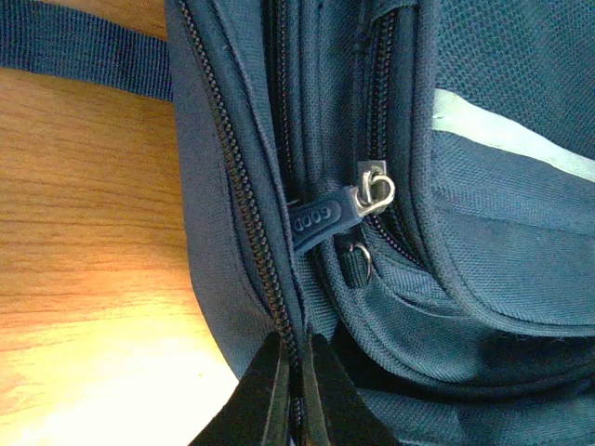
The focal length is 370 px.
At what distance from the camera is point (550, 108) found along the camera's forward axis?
0.162 m

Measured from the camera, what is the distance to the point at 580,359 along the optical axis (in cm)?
19.8

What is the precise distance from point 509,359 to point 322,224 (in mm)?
149

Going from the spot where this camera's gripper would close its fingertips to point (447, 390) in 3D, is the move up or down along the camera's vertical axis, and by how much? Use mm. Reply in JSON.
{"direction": "down", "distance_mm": 37}

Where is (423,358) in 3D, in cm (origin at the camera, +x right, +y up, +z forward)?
(5.3, -5.5, 14.9)

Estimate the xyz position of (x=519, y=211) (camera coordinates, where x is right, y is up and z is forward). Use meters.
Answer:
(0.101, 0.006, 0.162)

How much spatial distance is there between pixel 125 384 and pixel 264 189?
0.111 meters

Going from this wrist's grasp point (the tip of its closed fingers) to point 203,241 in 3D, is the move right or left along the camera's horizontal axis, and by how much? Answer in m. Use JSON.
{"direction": "left", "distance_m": 0.029}

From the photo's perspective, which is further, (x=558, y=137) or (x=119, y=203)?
(x=558, y=137)

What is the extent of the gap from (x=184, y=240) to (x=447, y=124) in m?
0.118

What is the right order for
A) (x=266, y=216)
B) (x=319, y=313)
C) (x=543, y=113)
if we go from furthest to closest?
(x=543, y=113) → (x=319, y=313) → (x=266, y=216)

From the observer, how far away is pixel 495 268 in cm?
15.3

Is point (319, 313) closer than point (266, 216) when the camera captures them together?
No

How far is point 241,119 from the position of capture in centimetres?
8.0

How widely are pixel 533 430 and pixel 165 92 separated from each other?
0.224 metres

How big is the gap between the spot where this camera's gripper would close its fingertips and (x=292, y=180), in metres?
0.061

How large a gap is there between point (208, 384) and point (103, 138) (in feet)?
0.365

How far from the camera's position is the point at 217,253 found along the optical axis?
10.9 centimetres

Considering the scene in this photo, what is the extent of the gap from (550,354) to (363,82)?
17.8cm

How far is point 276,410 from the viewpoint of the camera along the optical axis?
0.065 metres

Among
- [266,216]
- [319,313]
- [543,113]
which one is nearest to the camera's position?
[266,216]

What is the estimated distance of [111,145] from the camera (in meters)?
0.139

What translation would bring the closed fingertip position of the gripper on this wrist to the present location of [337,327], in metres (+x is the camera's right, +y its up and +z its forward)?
(0.015, -0.003, 0.039)

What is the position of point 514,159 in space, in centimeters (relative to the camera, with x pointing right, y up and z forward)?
(9.9, 2.9, 16.2)

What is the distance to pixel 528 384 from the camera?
18.3 cm

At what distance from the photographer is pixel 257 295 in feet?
0.323

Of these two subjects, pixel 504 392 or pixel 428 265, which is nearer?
pixel 428 265
